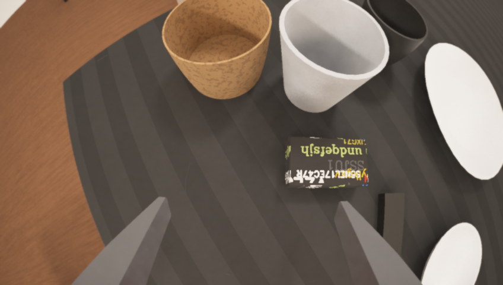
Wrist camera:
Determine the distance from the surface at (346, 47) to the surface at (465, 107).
~20 centimeters
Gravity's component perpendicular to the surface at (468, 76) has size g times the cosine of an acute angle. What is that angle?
~29 degrees
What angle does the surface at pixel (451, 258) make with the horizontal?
~0 degrees
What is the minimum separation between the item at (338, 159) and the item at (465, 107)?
~9 centimeters
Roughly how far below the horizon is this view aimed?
~76 degrees
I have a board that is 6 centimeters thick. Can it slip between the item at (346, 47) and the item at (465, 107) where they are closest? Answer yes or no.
Yes
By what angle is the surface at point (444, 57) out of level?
~33 degrees
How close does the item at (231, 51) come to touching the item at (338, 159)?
~5 centimeters
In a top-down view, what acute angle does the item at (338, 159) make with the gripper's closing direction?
~1 degree
